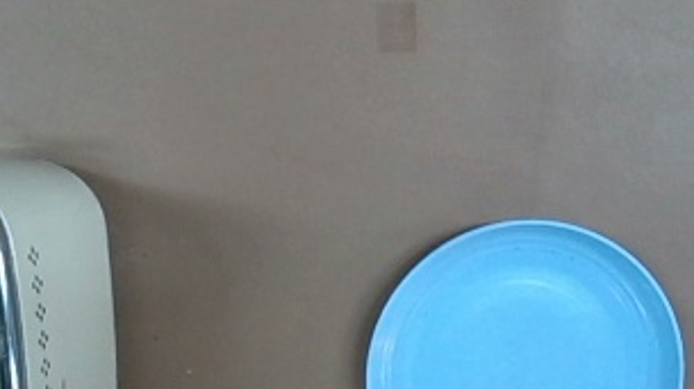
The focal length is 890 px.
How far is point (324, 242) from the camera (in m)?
0.555
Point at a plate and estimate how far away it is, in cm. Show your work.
Location: (526, 360)
Opposite edges: (367, 375), (681, 375)
Span in the image = 681 − 367 = 314 px
True span ≈ 19.6 cm
Depth = focal length × true span ÷ span in the image = 890 × 19.6 ÷ 314 = 55.6 cm
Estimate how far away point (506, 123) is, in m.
0.543
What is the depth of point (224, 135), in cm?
54.2
